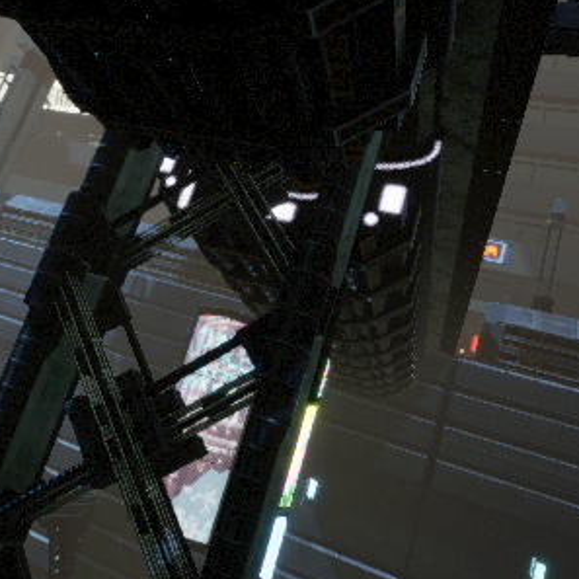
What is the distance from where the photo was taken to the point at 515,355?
1899 centimetres

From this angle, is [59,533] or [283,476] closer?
[283,476]

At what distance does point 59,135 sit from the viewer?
39.6m

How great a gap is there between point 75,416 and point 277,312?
2149 millimetres

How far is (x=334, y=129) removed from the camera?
4813 millimetres

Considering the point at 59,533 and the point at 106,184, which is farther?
the point at 59,533

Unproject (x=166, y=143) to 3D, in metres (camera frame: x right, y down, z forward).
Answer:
(-1.16, -1.37, 5.61)

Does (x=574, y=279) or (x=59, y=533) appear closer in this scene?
(x=59, y=533)

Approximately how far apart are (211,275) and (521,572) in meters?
11.7

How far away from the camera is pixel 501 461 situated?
1775cm

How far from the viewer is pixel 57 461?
1957 cm

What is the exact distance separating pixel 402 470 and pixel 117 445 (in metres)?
13.7

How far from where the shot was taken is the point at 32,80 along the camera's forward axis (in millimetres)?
28954

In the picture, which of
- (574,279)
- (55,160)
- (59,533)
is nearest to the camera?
(59,533)

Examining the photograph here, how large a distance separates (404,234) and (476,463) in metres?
11.8

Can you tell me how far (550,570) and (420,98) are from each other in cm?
1401

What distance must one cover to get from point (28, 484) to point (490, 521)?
1403cm

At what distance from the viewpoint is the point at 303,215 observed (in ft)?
26.2

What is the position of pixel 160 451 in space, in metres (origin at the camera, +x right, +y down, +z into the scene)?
(-1.16, 1.40, 5.49)

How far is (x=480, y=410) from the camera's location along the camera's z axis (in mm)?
18189

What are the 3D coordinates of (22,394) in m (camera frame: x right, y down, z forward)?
(-2.71, 1.05, 6.03)

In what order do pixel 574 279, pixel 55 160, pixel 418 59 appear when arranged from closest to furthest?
pixel 418 59
pixel 574 279
pixel 55 160

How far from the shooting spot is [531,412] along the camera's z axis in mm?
18200
